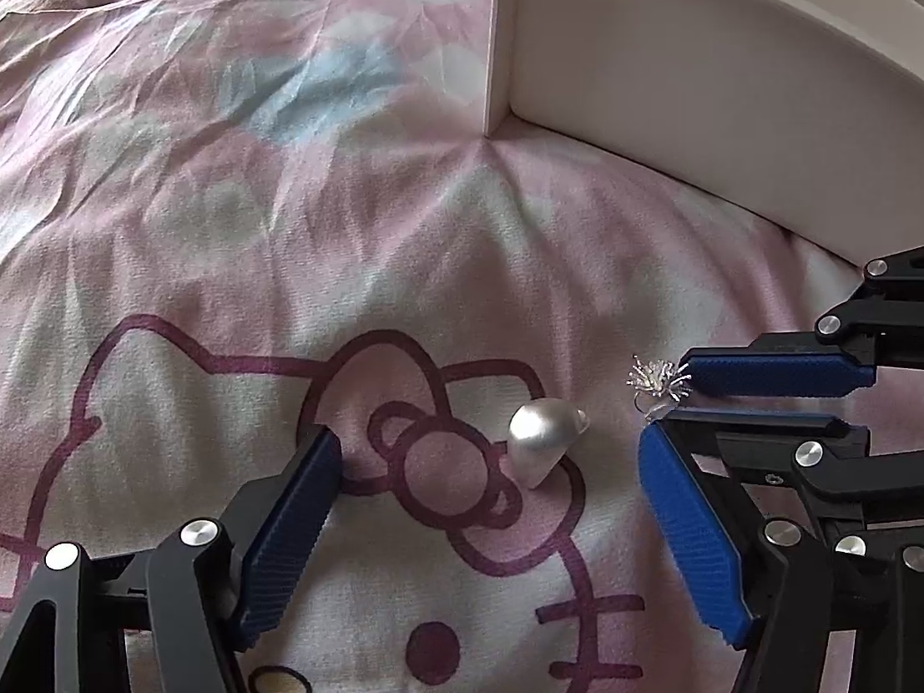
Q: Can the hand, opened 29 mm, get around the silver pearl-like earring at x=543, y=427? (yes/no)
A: yes
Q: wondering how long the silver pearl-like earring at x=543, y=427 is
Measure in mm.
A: 24 mm
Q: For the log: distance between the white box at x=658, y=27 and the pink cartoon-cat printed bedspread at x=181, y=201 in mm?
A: 179 mm
